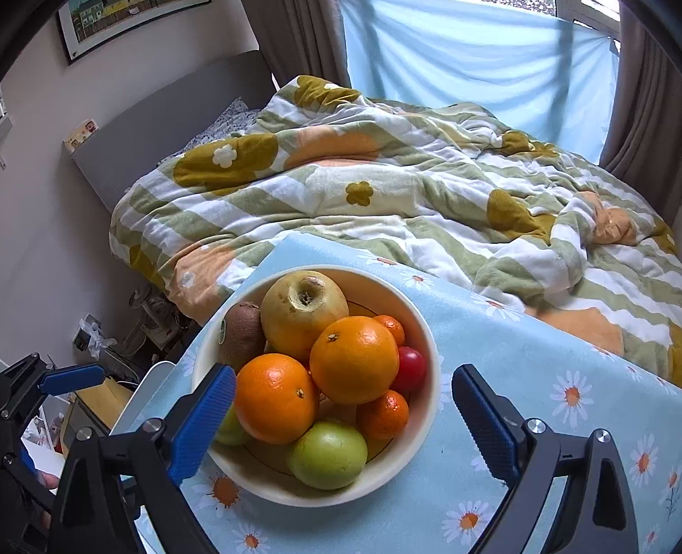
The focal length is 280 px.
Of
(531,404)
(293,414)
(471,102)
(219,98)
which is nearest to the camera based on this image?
(293,414)

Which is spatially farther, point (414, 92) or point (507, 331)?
point (414, 92)

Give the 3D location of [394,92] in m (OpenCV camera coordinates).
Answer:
(0.275, -0.962, 1.175)

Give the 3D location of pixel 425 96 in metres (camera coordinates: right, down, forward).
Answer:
(0.415, -0.899, 1.106)

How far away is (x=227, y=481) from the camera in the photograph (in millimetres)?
171

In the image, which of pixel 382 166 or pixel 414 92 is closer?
pixel 382 166

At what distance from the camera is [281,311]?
0.192 metres

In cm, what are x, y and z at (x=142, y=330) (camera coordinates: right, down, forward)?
(-95.2, 24.2, 105.0)

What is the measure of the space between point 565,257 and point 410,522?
0.476 metres

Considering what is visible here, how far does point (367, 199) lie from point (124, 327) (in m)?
1.205

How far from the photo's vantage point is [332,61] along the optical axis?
1037 mm

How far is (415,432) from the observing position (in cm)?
15.6

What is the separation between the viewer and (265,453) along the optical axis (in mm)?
178

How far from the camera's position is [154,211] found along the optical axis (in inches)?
26.87

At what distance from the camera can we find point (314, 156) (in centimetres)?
71.9

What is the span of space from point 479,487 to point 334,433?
0.127 m

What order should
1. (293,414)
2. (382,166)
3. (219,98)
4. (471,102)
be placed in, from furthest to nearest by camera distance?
(219,98) → (471,102) → (382,166) → (293,414)

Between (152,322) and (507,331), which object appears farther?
(152,322)

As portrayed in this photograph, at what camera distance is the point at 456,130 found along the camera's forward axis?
2.461 ft

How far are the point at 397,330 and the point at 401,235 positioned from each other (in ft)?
1.220

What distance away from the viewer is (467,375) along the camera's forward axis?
0.097m

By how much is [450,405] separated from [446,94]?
1369mm

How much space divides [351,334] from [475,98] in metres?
1.351
